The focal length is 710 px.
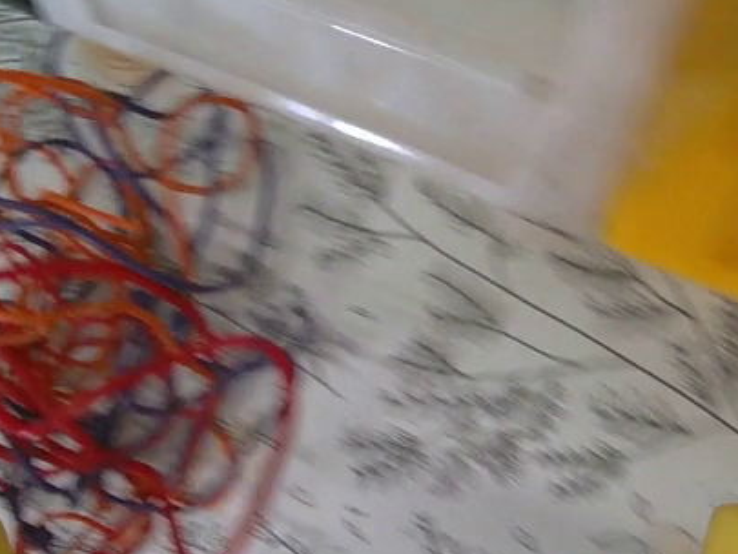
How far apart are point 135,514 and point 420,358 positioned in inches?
3.34

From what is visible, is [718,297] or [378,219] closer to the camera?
[718,297]

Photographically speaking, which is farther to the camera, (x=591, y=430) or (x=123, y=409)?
(x=123, y=409)

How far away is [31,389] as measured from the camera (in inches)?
6.59

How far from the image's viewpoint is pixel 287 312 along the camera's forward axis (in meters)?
0.165

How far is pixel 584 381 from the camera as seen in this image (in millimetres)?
142

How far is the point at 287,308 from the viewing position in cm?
16.5

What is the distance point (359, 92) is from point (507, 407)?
0.230ft

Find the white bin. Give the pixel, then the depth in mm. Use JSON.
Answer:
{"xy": [310, 35], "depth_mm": 126}

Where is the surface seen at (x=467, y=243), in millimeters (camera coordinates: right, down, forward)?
(21, -7, 150)

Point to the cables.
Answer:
[71, 310]

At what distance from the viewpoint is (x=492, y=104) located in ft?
0.406

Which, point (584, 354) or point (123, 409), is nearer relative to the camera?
point (584, 354)

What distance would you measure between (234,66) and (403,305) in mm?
61

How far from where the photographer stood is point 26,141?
0.191m

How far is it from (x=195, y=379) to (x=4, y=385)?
0.146 ft

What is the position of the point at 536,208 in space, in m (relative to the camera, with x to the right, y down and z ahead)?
(0.034, -0.014, 0.145)

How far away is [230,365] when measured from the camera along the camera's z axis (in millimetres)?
169

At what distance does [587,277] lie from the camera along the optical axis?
14.2 cm
